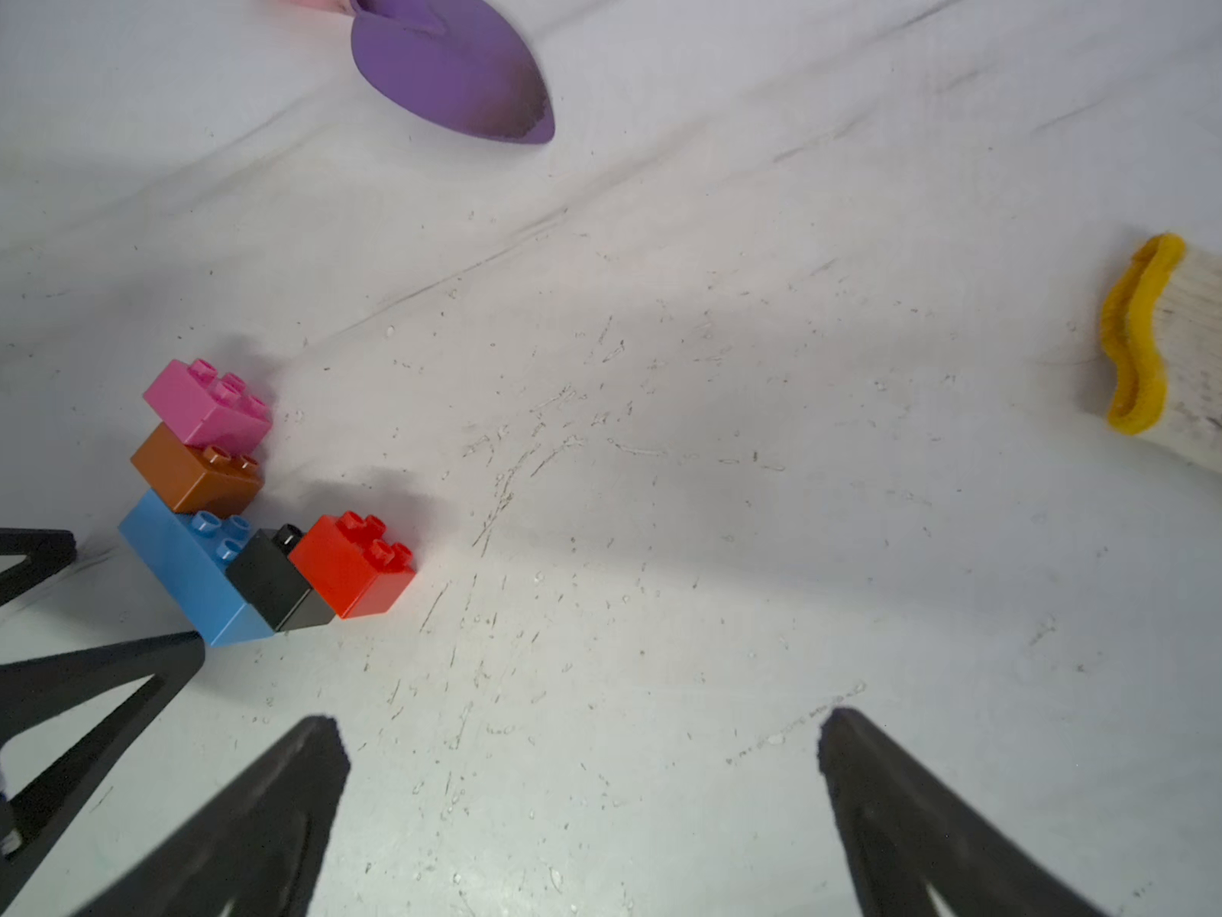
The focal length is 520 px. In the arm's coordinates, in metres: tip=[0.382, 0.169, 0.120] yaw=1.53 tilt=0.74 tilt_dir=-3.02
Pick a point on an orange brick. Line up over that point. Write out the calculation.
Orange brick: at (198, 479)
Spot straight below the gripper: (616, 670)
Gap right in the image ≈ -0.158 m
Gap up in the image ≈ 0.063 m
Image right, in the arm's axes = (cos(yaw), sin(yaw)) = (cos(1.53), sin(1.53)) = (0.041, 0.999)
Image up, in the arm's axes = (-sin(yaw), cos(yaw)) = (-0.999, 0.041)
Move = gap right × image right + gap up × image up = -0.158 × (0.041, 0.999) + 0.063 × (-0.999, 0.041) = (-0.069, -0.155) m
Target = tip + move = (0.382, 0.169) + (-0.069, -0.155) = (0.313, 0.014) m
Length of the move = √((-0.069)² + (-0.155)²) = 0.170 m
Lined up before moving (within 0.02 m)? 0.170 ≥ 0.02, so no
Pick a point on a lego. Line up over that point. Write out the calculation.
Lego: at (362, 571)
Spot straight below the gripper: (616, 670)
Gap right in the image ≈ -0.087 m
Gap up in the image ≈ 0.031 m
Image right, in the arm's axes = (cos(yaw), sin(yaw)) = (cos(1.53), sin(1.53)) = (0.041, 0.999)
Image up, in the arm's axes = (-sin(yaw), cos(yaw)) = (-0.999, 0.041)
Move = gap right × image right + gap up × image up = -0.087 × (0.041, 0.999) + 0.031 × (-0.999, 0.041) = (-0.035, -0.086) m
Target = tip + move = (0.382, 0.169) + (-0.035, -0.086) = (0.347, 0.083) m
Length of the move = √((-0.035)² + (-0.086)²) = 0.093 m
Lined up before moving (within 0.02 m)? 0.093 ≥ 0.02, so no
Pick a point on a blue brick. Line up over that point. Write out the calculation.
Blue brick: at (189, 549)
Spot straight below the gripper: (616, 670)
Gap right in the image ≈ -0.159 m
Gap up in the image ≈ 0.039 m
Image right, in the arm's axes = (cos(yaw), sin(yaw)) = (cos(1.53), sin(1.53)) = (0.041, 0.999)
Image up, in the arm's axes = (-sin(yaw), cos(yaw)) = (-0.999, 0.041)
Move = gap right × image right + gap up × image up = -0.159 × (0.041, 0.999) + 0.039 × (-0.999, 0.041) = (-0.045, -0.157) m
Target = tip + move = (0.382, 0.169) + (-0.045, -0.157) = (0.337, 0.012) m
Length of the move = √((-0.045)² + (-0.157)²) = 0.163 m
Lined up before moving (within 0.02 m)? 0.163 ≥ 0.02, so no
